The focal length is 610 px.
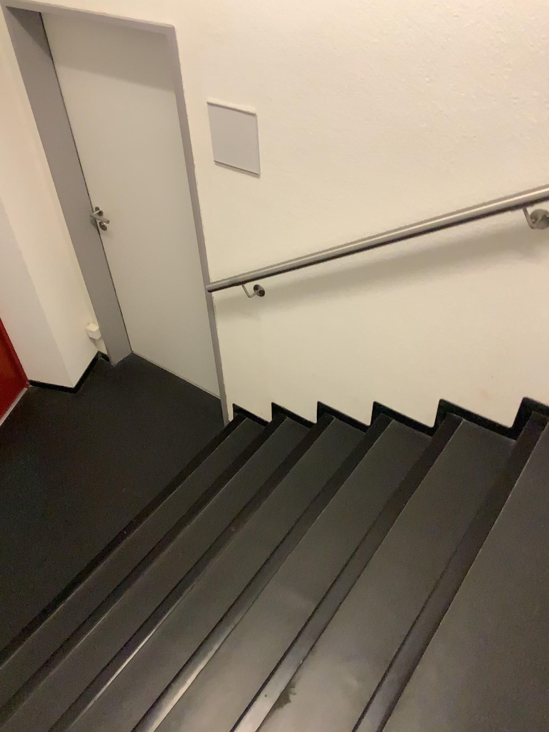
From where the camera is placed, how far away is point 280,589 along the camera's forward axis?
198 centimetres

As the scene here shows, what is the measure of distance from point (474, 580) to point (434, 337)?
2.73 ft

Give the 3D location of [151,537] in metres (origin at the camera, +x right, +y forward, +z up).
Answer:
(-0.53, 2.65, -0.78)

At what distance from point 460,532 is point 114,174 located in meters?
2.24

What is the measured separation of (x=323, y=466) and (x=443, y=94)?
1476 millimetres

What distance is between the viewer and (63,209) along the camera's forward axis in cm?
313

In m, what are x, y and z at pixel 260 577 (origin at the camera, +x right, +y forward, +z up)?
(-0.04, 2.00, -0.72)

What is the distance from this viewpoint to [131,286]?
11.2 feet

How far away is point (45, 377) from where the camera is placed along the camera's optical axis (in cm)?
360

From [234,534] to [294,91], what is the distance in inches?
62.9

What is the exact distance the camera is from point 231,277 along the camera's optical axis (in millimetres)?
2596

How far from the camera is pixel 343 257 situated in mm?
2154

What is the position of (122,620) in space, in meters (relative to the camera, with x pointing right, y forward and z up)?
(-0.54, 2.19, -0.95)

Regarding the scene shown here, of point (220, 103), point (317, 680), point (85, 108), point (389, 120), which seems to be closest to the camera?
point (317, 680)

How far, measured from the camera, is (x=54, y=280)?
3.23 m

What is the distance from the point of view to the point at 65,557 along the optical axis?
2.80 meters

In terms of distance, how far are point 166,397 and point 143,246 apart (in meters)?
0.93

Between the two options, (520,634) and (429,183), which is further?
(429,183)

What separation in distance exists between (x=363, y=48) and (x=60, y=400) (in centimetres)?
270

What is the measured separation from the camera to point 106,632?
2.17m

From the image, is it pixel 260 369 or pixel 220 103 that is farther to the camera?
pixel 260 369

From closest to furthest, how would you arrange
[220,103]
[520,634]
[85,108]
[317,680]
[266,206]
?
[520,634]
[317,680]
[220,103]
[266,206]
[85,108]

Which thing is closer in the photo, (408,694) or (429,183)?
(408,694)
